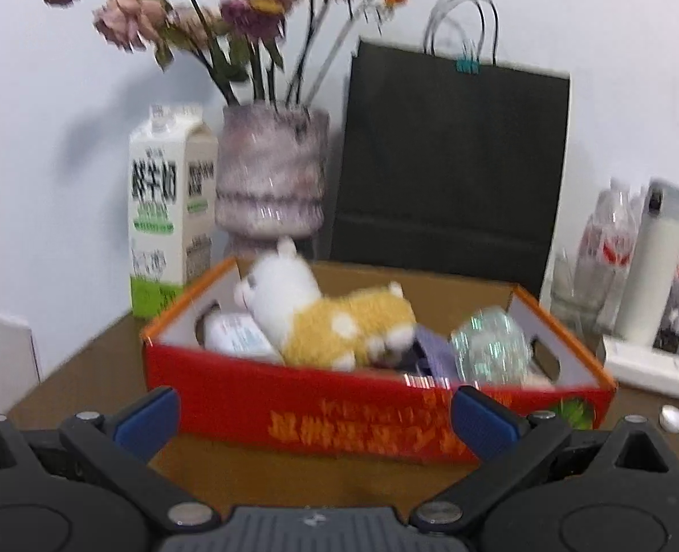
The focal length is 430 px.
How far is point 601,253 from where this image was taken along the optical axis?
51.7 centimetres

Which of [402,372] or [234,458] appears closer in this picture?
[234,458]

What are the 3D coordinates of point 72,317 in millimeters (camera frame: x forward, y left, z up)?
(659, 480, -73)

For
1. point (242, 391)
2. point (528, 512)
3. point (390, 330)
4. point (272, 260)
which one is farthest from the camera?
point (272, 260)

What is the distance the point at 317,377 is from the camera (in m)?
0.25

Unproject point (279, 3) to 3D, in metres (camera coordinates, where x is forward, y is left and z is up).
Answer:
(0.328, 0.052, 0.248)

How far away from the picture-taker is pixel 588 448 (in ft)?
0.27

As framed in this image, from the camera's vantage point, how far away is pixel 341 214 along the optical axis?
1.527 ft

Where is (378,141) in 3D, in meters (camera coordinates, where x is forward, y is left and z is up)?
(0.447, -0.044, 0.147)

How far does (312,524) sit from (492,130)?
46.3 cm

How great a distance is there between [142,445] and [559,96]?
0.49 metres

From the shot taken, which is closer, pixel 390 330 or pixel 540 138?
pixel 390 330

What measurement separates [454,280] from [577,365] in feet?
0.60

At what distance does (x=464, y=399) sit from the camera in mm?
128

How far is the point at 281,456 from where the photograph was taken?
0.27 meters

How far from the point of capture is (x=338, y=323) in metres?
0.29

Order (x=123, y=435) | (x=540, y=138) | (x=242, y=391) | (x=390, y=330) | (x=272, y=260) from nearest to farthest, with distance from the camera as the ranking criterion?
(x=123, y=435) → (x=242, y=391) → (x=390, y=330) → (x=272, y=260) → (x=540, y=138)

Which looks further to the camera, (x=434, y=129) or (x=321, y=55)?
(x=321, y=55)

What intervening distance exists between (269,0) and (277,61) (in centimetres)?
7.8

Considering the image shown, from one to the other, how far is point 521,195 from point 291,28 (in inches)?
14.48

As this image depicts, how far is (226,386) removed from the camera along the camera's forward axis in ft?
0.83

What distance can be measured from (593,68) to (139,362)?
69.1 centimetres

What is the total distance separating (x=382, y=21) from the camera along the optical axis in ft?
1.63
